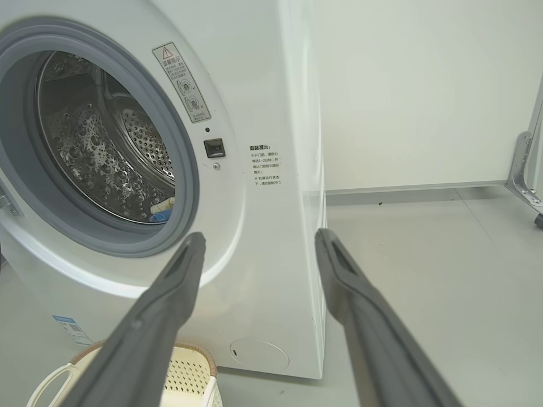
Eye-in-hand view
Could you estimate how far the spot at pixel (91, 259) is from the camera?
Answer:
489 mm.
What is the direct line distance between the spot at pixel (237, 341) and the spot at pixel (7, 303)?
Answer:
913 mm.
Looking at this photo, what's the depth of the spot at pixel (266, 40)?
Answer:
241 mm.
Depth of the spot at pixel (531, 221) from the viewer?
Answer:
819 mm.
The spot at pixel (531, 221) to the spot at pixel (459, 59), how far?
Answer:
526 mm.
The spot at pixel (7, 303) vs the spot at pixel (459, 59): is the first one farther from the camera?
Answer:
Yep.
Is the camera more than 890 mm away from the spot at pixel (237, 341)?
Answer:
Nope.
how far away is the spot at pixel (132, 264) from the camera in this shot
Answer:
474 mm.
